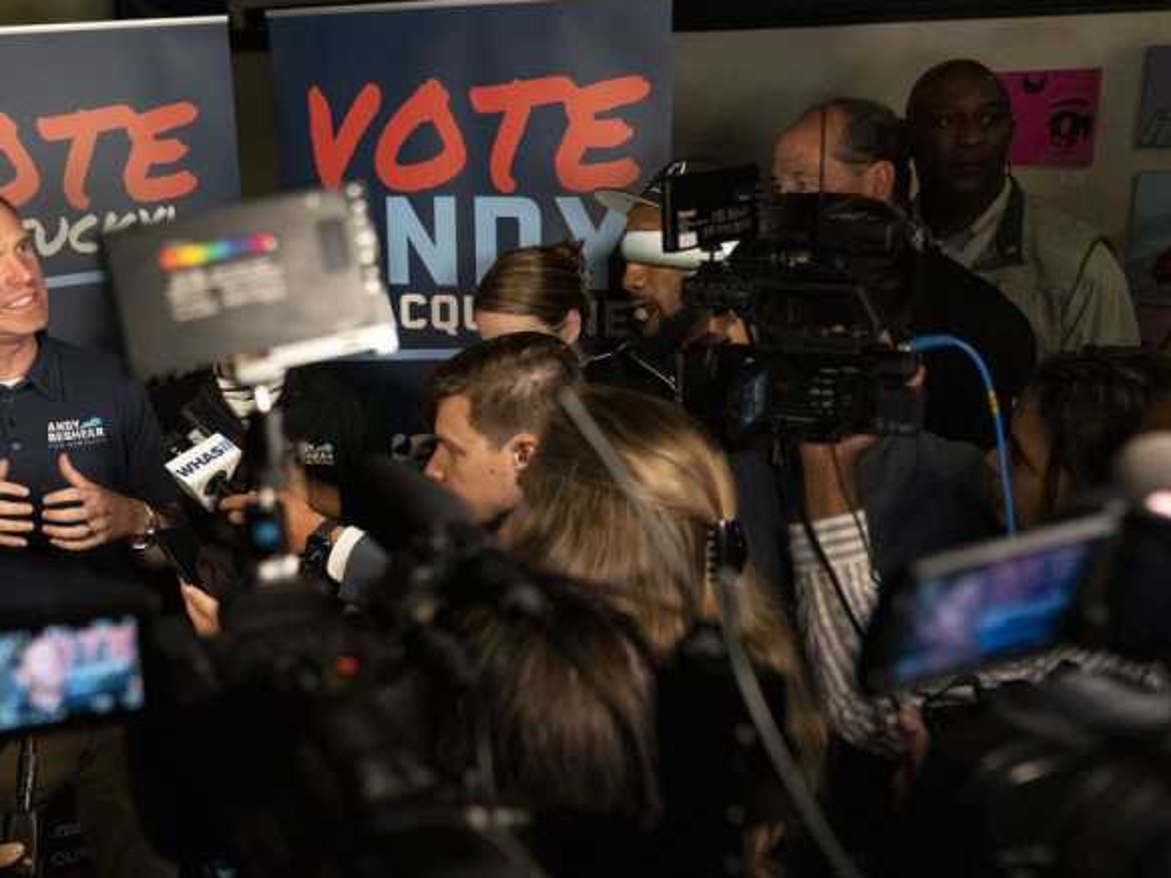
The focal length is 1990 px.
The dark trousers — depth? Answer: 295 cm.
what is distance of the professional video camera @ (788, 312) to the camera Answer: 247 cm.
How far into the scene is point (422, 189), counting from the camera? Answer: 358 cm.
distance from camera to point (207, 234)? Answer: 167 cm.
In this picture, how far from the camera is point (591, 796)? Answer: 171 cm.
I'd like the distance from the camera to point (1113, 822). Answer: 154 cm.
